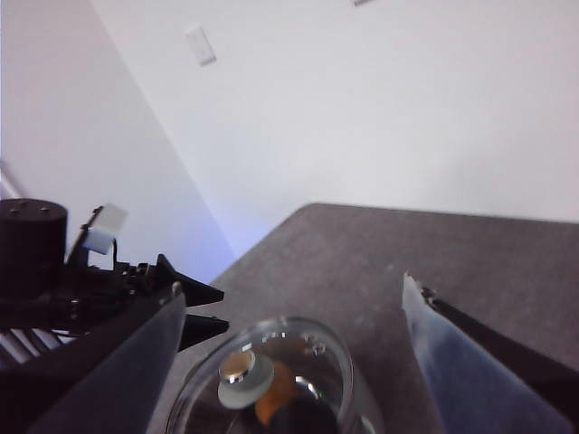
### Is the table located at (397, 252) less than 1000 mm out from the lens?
Yes

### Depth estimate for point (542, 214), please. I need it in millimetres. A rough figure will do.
749 mm

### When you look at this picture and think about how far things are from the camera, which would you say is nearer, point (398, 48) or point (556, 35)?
Point (556, 35)

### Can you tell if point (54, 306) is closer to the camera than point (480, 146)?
Yes

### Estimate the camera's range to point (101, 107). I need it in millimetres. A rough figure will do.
1419 mm

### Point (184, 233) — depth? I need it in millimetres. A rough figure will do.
1653 mm

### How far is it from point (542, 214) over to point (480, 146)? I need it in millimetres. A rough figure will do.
167 mm

